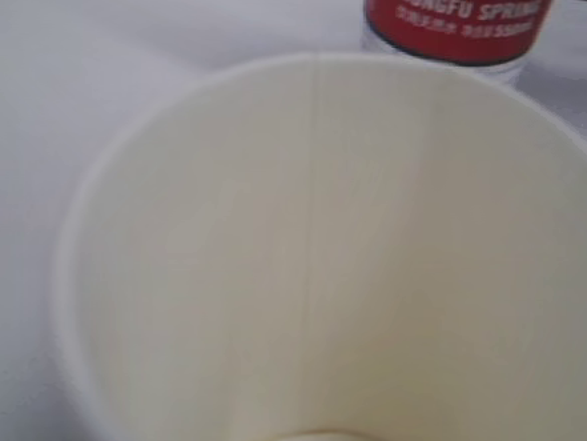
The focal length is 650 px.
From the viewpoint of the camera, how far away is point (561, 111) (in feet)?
0.872

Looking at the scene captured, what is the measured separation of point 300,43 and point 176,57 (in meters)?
0.058

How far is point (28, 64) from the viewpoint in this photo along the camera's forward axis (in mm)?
273

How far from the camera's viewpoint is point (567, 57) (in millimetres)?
311

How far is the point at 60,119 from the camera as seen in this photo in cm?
24.1

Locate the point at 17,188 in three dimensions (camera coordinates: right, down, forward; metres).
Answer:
(-0.084, -0.010, 0.208)

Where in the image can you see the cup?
[378, 277]

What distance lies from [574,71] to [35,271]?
0.809ft

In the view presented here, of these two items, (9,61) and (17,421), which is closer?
(17,421)

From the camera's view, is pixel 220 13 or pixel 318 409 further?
pixel 220 13

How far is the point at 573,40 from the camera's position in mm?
328

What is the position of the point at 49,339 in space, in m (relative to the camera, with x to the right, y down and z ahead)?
(-0.058, 0.028, 0.162)

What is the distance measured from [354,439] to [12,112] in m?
0.172

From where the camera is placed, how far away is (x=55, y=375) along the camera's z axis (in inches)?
6.06

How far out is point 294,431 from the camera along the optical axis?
151mm

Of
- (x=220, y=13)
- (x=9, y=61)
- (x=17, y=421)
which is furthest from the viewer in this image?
(x=220, y=13)

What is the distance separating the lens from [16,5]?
12.53 inches

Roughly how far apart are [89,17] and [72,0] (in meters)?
0.023
